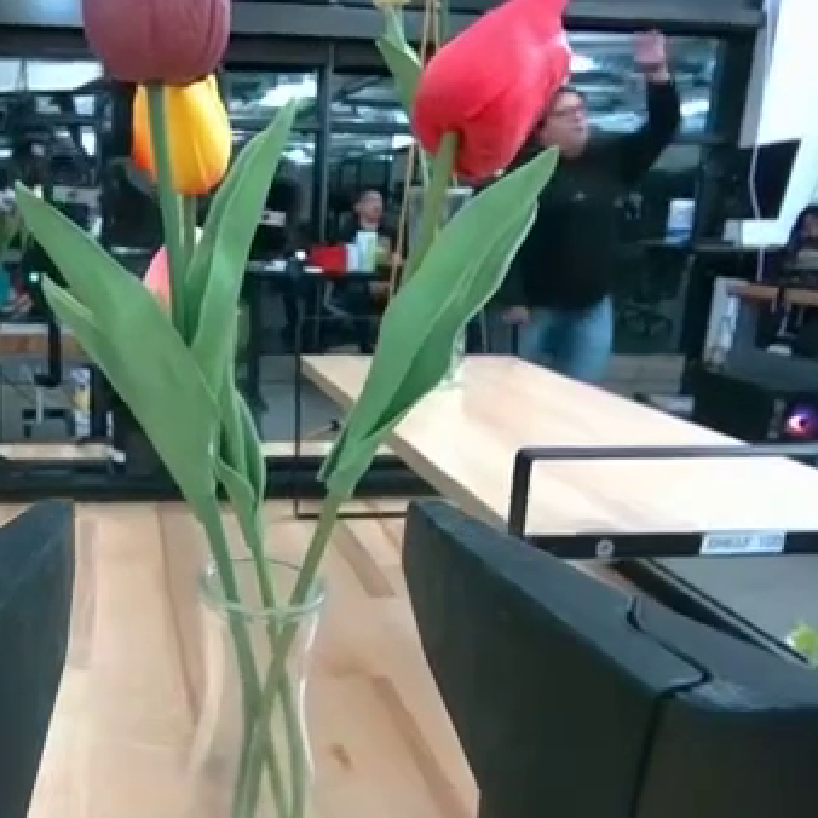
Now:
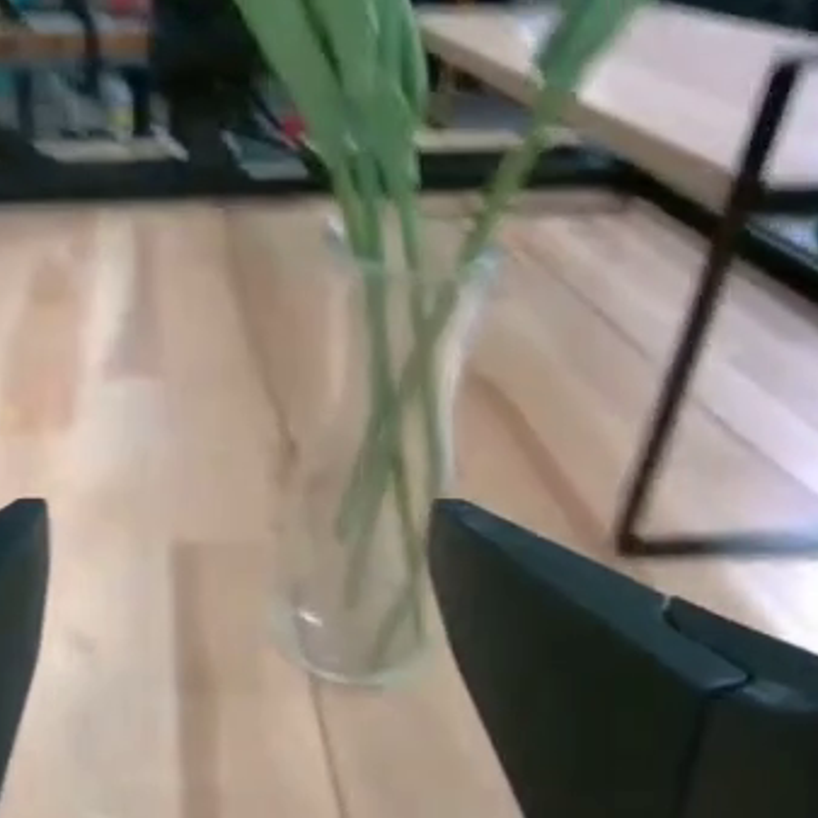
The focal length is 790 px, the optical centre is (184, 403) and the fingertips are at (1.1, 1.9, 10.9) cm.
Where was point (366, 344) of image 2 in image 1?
[236, 663]
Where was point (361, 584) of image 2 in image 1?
out of view
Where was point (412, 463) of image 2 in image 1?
[281, 760]
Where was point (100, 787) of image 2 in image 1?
out of view
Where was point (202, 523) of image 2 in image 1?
[114, 809]
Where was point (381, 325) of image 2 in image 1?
[246, 649]
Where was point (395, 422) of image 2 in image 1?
[265, 724]
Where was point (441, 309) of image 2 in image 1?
[288, 637]
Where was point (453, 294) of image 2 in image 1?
[295, 625]
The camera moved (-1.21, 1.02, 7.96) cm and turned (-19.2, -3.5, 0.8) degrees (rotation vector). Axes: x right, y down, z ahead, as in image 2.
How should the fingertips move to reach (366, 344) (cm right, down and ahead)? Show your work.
In image 1: (236, 663)
Lens distortion: small
With the camera's turn undone = (236, 663) rotated by (19.2, 3.5, -0.8) degrees = (283, 389)
Shift in x = 283 - 366 = -83 px
Pixels from centre = 283 - 184 = 99 px
Depth = (focal length * move right - pixels from centre * move ahead) / shift = (790 * (-1.21) - 99 * 7.96) / (-83) = (-955.9 - 788.04) / (-83) = -1743.94 / (-83) = 21.0 cm
Right of the camera = (x - centre x) * depth / focal length = (366 - 184) * 21.0 / 790 = 4.8 cm
Down from the camera = (y - centre y) * depth / focal length = (344 - 403) * 21.0 / 790 = -1.6 cm
Offset = (right, down, depth) - fingertips = (4.8, -1.6, 21.0) - (1.1, 1.9, 10.9) = (3.7, -3.5, 10.1) cm
Is that point where the fingertips would close? no
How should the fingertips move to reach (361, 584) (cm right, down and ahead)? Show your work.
In image 1: out of view, so can't triangulate
Depth: about 25.1 cm
Right of the camera = (x - centre x) * depth / focal length = (361 - 184) * 25.1 / 790 = 5.6 cm
Down from the camera = (y - centre y) * depth / focal length = (584 - 403) * 25.1 / 790 = 5.8 cm
Offset = (right, down, depth) - fingertips = (5.6, 5.8, 25.1) - (1.1, 1.9, 10.9) = (4.5, 3.9, 14.2) cm
Is that point where the fingertips would close? no
